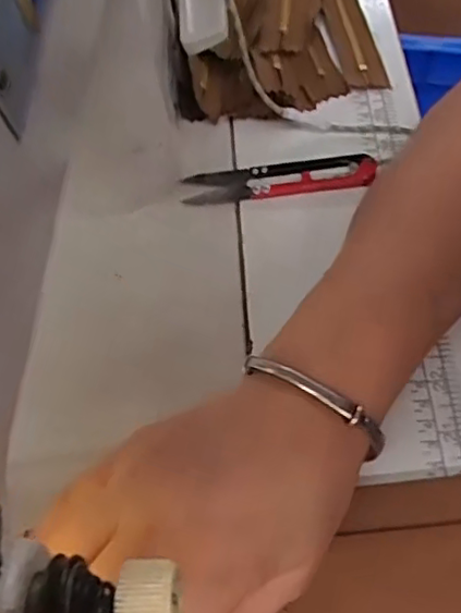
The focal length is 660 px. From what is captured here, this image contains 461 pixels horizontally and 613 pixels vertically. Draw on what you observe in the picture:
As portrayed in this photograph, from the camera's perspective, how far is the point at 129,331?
332 millimetres

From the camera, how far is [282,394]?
0.791 feet

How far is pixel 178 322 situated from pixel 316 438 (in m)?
0.12

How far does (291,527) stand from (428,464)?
0.09 meters

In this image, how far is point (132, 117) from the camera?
1.076 ft

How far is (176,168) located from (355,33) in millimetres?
156

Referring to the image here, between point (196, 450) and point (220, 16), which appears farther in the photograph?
point (220, 16)

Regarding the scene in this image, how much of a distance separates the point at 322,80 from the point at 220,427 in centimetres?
25.9

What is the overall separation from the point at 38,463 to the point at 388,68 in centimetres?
30.4

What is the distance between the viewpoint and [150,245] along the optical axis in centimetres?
35.9

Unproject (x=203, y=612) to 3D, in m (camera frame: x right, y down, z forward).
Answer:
(-0.008, 0.094, 0.197)

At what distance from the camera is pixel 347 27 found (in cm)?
43.3

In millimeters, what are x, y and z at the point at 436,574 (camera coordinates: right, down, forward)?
(82, 107, 252)

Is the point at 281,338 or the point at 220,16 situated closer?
the point at 281,338

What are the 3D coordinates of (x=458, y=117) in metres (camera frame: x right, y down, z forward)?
(0.107, -0.088, 0.314)

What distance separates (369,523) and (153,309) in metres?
0.15

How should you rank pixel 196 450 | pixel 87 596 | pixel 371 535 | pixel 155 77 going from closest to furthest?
pixel 87 596
pixel 196 450
pixel 371 535
pixel 155 77

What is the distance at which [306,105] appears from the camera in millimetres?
406

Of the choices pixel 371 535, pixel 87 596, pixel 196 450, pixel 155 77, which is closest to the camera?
pixel 87 596

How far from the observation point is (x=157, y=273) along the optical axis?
35.0 cm

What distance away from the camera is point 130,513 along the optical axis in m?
0.21

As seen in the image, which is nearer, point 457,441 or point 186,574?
point 186,574

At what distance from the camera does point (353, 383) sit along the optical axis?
24.5cm
